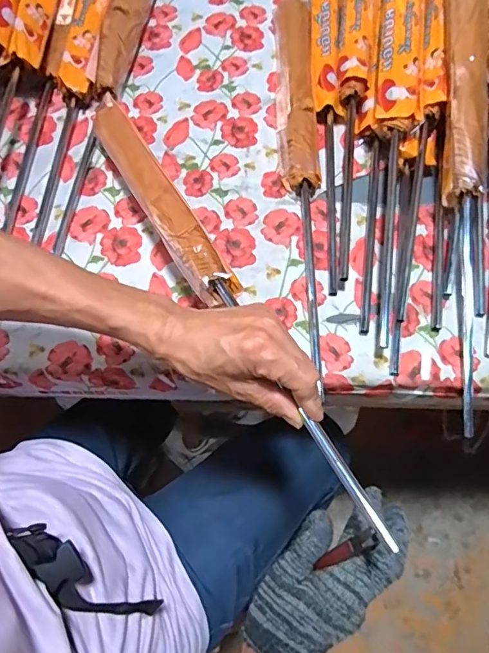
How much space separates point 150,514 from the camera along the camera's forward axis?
0.546 metres

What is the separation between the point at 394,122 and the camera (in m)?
0.541

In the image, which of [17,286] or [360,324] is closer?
[17,286]

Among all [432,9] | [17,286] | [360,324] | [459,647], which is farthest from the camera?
[459,647]

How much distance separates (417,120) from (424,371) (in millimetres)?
293

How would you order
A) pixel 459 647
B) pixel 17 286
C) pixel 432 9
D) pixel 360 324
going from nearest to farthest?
pixel 17 286 < pixel 360 324 < pixel 432 9 < pixel 459 647

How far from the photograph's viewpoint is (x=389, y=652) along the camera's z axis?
1.039 metres

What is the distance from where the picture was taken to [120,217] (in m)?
0.558

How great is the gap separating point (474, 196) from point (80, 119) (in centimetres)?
50.2

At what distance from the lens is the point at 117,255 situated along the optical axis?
1.769ft

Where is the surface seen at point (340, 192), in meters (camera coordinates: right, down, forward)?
(0.118, -0.165, 0.572)

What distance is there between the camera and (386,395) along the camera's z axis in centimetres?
50.2

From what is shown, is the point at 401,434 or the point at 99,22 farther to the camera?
the point at 401,434

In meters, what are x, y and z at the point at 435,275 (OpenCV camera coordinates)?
(0.215, -0.057, 0.523)

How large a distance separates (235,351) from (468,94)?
0.413m

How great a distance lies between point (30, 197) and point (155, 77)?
24.9cm

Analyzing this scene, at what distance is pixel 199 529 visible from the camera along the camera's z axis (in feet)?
1.783

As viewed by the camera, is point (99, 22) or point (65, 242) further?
point (99, 22)

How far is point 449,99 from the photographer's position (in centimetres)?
53.2

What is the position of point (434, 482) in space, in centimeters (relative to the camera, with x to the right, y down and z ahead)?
(48.3, 39.7, 118.2)

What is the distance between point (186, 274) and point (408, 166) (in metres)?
0.321

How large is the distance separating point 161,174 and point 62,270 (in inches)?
7.70

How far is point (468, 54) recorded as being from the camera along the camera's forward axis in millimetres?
529
